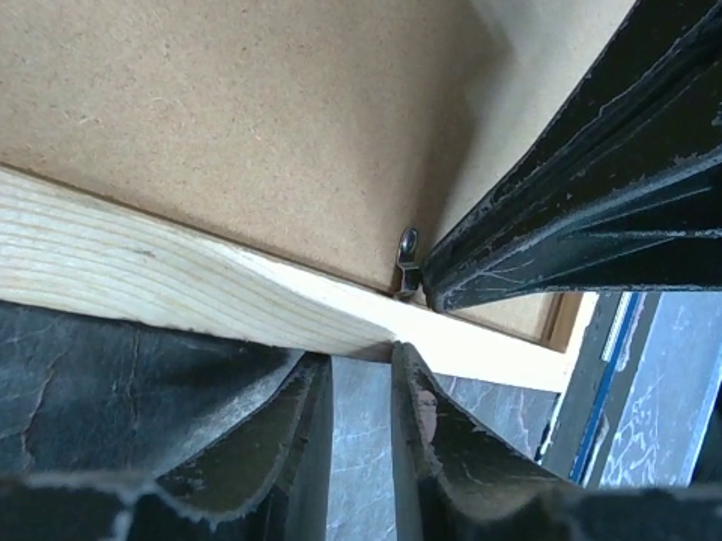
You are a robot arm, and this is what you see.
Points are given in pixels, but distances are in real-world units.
| distance the point at (637,235) to the point at (530,401) | 15.3 cm |
| the point at (566,173) depth value | 13.8 cm |
| estimated depth of the point at (385,331) | 15.5 cm |
| nearer of the point at (637,235) and the point at (530,401) | the point at (637,235) |
| the point at (294,322) distance from viewpoint | 13.2 cm |
